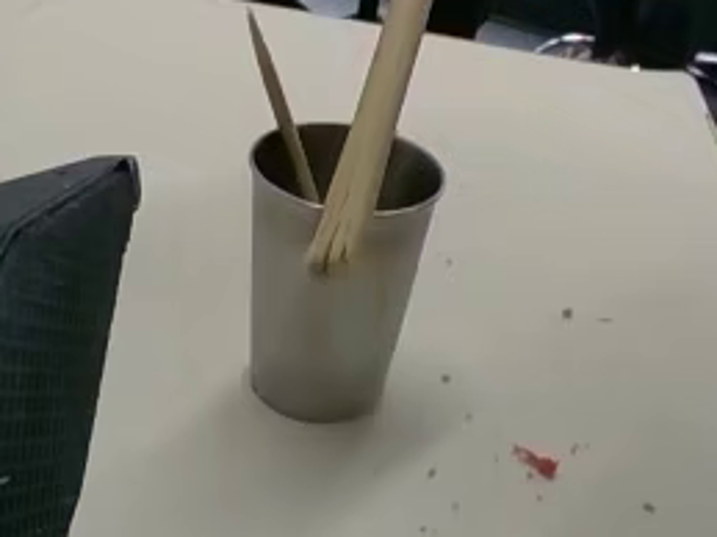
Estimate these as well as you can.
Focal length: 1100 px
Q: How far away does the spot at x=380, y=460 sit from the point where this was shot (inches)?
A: 14.3 inches
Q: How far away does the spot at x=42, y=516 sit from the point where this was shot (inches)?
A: 3.2 inches
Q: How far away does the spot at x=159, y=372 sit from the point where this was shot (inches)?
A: 15.1 inches
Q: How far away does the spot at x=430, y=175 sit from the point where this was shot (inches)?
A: 14.6 inches
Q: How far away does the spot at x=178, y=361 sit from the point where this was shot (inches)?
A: 15.3 inches
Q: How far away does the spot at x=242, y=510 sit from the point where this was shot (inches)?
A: 13.2 inches
